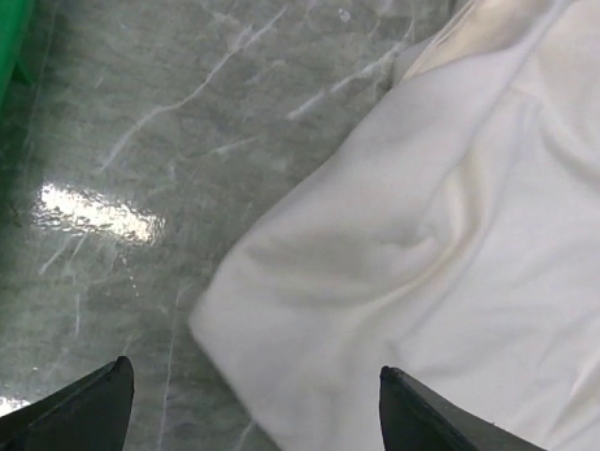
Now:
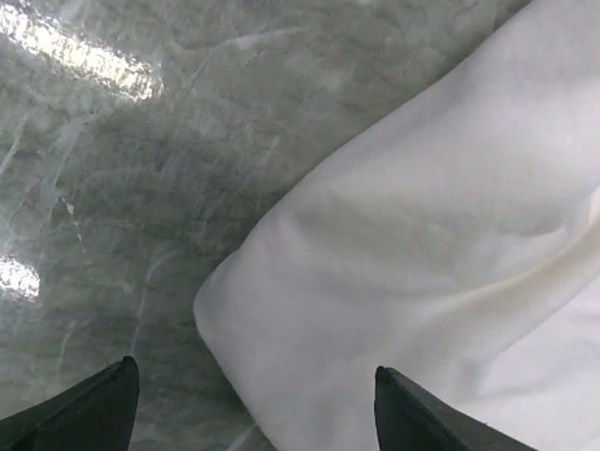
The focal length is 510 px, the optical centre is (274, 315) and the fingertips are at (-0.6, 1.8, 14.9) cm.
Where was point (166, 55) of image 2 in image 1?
[176, 162]
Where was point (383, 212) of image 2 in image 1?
[301, 240]
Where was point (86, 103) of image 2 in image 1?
[131, 196]
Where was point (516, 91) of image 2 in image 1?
[366, 155]
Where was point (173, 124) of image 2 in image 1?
[184, 202]
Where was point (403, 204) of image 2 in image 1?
[312, 233]
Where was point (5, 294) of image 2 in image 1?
[85, 321]
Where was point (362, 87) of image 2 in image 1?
[300, 166]
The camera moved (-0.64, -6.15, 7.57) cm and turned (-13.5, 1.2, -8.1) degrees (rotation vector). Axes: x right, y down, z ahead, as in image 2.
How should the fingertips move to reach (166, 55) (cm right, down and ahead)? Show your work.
Match in image 1: (176, 162)
Lens distortion: small
Without the rotation = (176, 162) rotated by (13.5, -1.2, 8.1) degrees = (188, 2)
Shift in y = 2 - 55 = -53 px
Pixels from centre = 2 - 315 = -313 px
Depth = (focal length * move down - pixels from centre * move ahead) / shift = (510 * (-6.15) - (-313) * 7.57) / (-53) = (-3136.5 - (-2369.41)) / (-53) = -767.09 / (-53) = 14.5 cm
Right of the camera = (x - centre x) * depth / focal length = (166 - 274) * 14.5 / 510 = -3.1 cm
Down from the camera = (y - centre y) * depth / focal length = (55 - 315) * 14.5 / 510 = -7.4 cm
Offset = (right, down, depth) - fingertips = (-3.1, -7.4, 14.5) - (-0.6, 1.8, 14.9) = (-2.5, -9.2, -0.4) cm
Would closing now pinch that exact spot? no
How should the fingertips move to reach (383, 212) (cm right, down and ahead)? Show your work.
Match in image 1: (301, 240)
Lens distortion: small
Without the rotation = (301, 240) rotated by (13.5, -1.2, 8.1) degrees = (312, 115)
Shift in y = 115 - 212 = -97 px
Pixels from centre = 115 - 315 = -200 px
Depth = (focal length * move down - pixels from centre * move ahead) / shift = (510 * (-6.15) - (-200) * 7.57) / (-97) = (-3136.5 - (-1514)) / (-97) = -1622.5 / (-97) = 16.7 cm
Right of the camera = (x - centre x) * depth / focal length = (383 - 274) * 16.7 / 510 = 3.6 cm
Down from the camera = (y - centre y) * depth / focal length = (212 - 315) * 16.7 / 510 = -3.4 cm
Offset = (right, down, depth) - fingertips = (3.6, -3.4, 16.7) - (-0.6, 1.8, 14.9) = (4.2, -5.2, 1.8) cm
Would closing now pinch that exact spot? no
